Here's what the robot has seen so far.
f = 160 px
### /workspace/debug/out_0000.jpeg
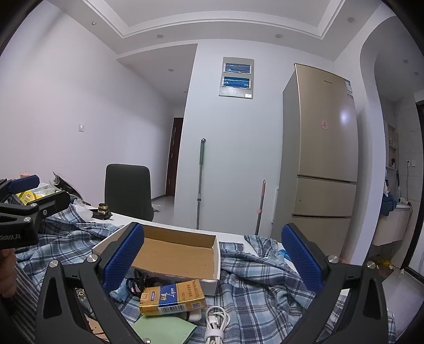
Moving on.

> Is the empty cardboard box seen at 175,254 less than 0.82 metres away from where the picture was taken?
Yes
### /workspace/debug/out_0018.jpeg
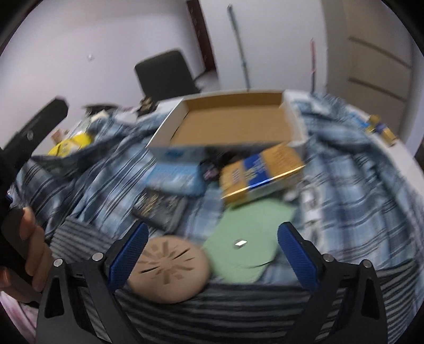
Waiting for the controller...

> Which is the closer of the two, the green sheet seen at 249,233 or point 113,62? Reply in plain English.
For the green sheet seen at 249,233 versus point 113,62, closer to the camera is the green sheet seen at 249,233.
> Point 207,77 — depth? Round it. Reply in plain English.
From the lens, point 207,77 is about 3.3 metres away.
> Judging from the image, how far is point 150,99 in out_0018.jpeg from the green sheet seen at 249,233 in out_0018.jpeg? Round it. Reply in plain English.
distance from point 150,99 in out_0018.jpeg to the green sheet seen at 249,233 in out_0018.jpeg is roughly 0.5 metres
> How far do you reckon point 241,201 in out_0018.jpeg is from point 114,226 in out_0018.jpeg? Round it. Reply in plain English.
The actual distance between point 241,201 in out_0018.jpeg and point 114,226 in out_0018.jpeg is close to 0.2 metres.
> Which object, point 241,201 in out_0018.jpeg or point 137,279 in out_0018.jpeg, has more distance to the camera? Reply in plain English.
Checking point 241,201 in out_0018.jpeg against point 137,279 in out_0018.jpeg, the farther from the camera turns out to be point 241,201 in out_0018.jpeg.
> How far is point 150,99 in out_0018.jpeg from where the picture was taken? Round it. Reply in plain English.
The distance between the camera and point 150,99 in out_0018.jpeg comes out to 0.5 metres.
